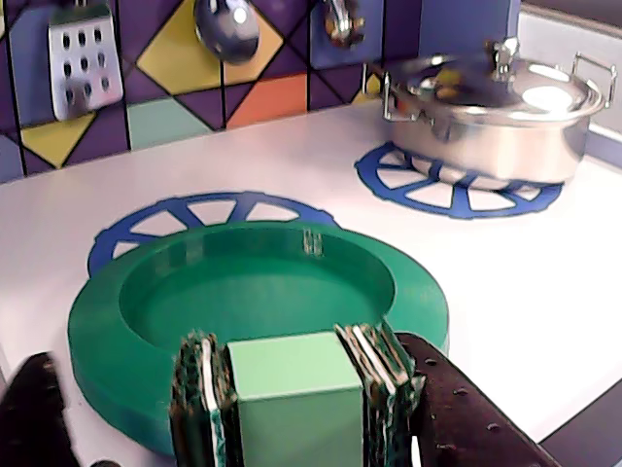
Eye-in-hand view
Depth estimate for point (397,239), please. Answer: 25.6 cm
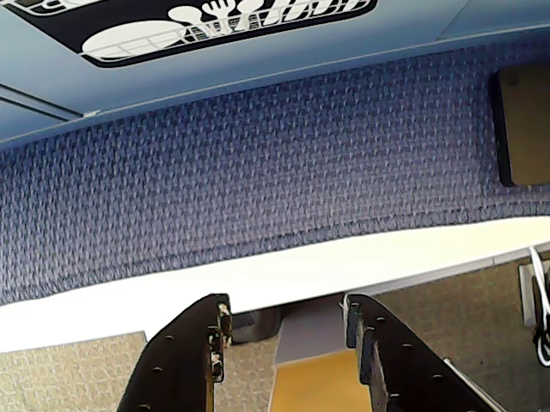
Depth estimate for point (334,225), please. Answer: 35.3 cm
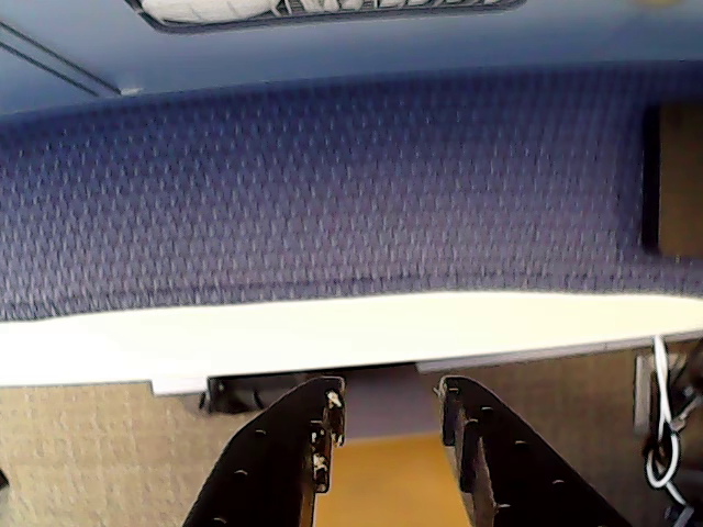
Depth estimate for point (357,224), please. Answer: 34.9 cm
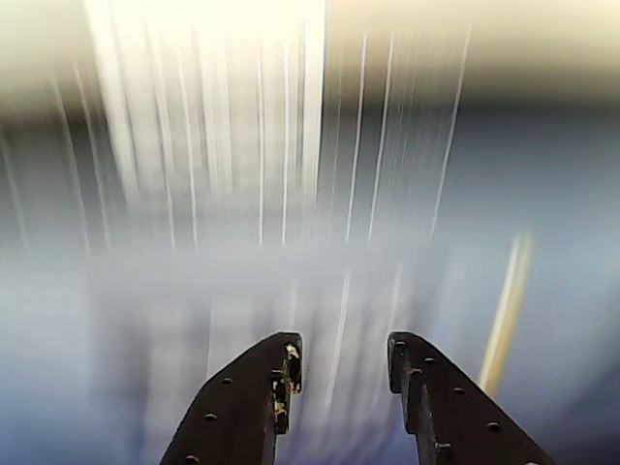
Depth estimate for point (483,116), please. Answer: 21.5 cm
